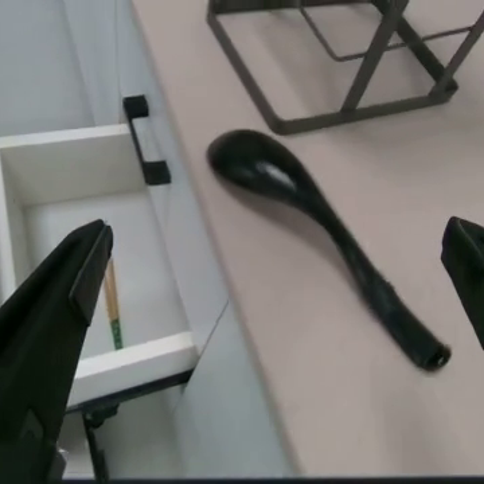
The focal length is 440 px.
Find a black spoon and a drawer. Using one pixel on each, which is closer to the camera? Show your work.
Black spoon: at (252, 160), depth: about 23.0 cm
Drawer: at (54, 180), depth: about 63.2 cm
Compare the depths: 23.0 < 63.2
Answer: black spoon
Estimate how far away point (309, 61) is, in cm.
27.3
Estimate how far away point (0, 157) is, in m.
0.55
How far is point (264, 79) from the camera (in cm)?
26.4
